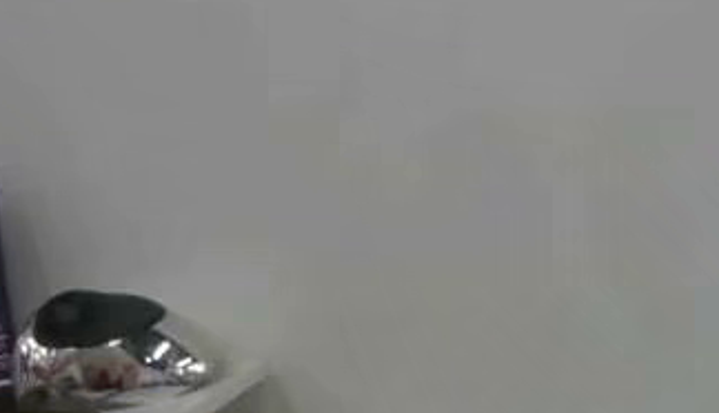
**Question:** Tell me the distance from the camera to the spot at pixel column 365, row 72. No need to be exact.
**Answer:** Somewhere near 0.70 m.

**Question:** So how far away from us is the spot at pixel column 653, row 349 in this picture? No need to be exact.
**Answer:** Looks like 0.63 m.

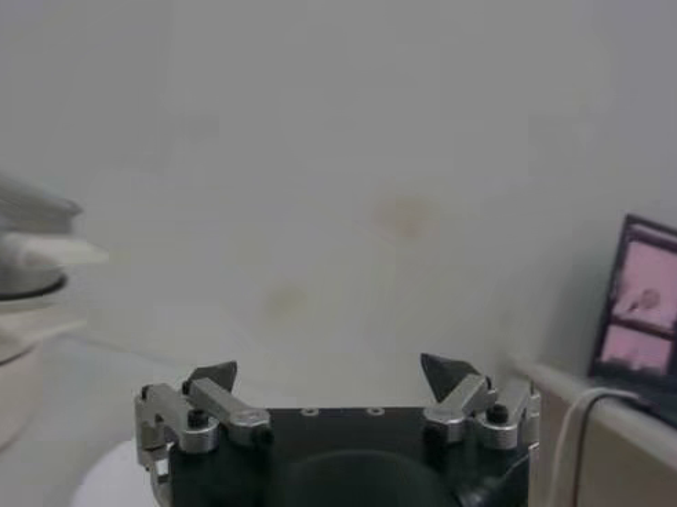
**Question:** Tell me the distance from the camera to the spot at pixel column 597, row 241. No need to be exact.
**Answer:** Somewhere near 0.79 m.

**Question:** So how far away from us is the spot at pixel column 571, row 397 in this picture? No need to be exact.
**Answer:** Looks like 0.60 m.

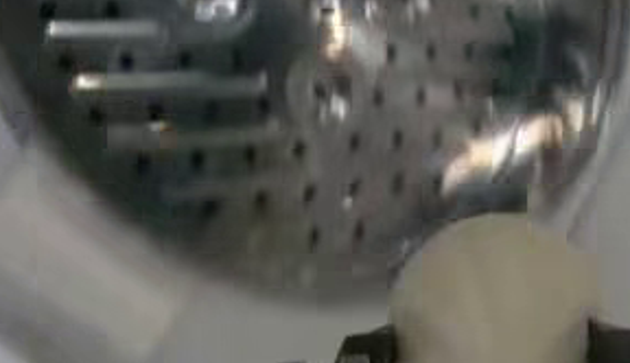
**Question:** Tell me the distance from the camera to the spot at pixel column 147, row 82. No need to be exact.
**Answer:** Somewhere near 0.35 m.

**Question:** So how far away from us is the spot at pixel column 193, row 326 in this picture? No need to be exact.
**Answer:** Looks like 0.49 m.

